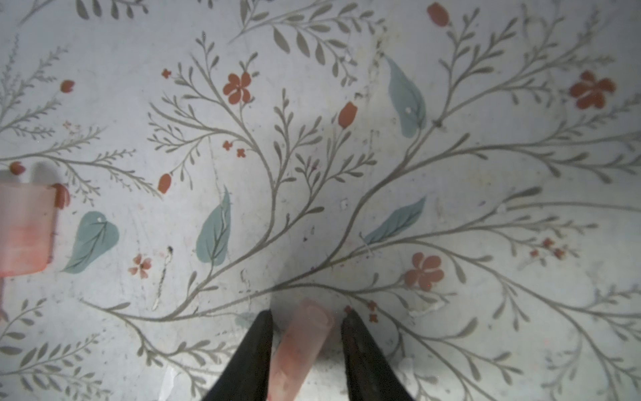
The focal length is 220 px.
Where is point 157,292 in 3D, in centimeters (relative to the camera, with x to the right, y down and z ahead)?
(-6.9, 4.2, 10.3)

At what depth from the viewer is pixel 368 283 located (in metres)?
0.095

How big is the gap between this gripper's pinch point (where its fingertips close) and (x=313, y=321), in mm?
3

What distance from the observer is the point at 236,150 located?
0.097 metres

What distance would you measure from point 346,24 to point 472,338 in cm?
13.1

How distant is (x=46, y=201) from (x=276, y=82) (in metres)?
0.117

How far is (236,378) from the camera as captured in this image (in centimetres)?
6.0

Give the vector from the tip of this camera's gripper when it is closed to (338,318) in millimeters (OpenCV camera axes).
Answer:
(14, -1, 2)

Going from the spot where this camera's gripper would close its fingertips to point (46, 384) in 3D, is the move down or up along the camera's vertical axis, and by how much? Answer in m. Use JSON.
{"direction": "down", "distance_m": 0.036}

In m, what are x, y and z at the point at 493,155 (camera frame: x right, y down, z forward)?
(0.073, -0.015, 0.089)

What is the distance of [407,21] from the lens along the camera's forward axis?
89 millimetres

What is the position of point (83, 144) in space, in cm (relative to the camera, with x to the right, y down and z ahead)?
(-10.3, -2.2, 10.2)

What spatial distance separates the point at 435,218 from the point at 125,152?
0.450 ft

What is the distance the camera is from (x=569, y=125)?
8.6 centimetres

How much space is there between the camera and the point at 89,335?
0.349 feet

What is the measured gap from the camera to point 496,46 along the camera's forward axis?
0.087 metres

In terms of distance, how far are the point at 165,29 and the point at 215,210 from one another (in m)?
0.076

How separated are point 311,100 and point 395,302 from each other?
0.285 feet

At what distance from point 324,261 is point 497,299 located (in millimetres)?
72

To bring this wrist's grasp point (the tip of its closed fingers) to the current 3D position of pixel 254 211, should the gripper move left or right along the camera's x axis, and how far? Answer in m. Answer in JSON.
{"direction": "left", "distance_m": 0.022}

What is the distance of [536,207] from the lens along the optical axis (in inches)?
3.48

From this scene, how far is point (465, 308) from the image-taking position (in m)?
0.092
